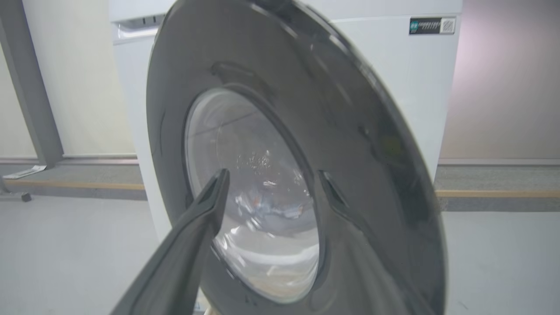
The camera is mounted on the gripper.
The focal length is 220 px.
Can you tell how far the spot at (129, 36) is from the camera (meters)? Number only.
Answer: 0.38
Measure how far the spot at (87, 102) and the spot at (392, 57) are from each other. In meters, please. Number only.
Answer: 1.78
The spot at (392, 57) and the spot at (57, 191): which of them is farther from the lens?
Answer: spot at (57, 191)
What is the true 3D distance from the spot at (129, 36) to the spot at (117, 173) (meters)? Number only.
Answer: 1.32
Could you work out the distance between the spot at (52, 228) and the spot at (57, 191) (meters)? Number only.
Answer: 0.40
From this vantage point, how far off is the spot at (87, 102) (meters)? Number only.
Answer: 1.36
